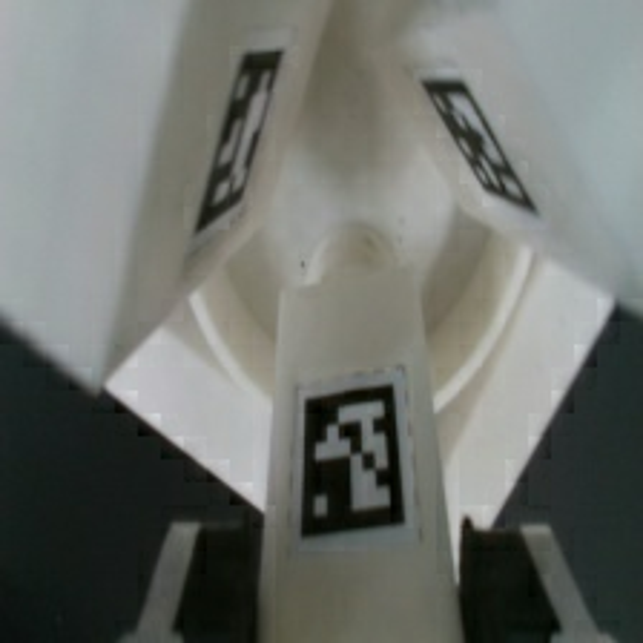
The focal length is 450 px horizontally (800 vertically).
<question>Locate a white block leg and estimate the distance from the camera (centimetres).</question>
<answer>(351,432), 7.8 centimetres</answer>
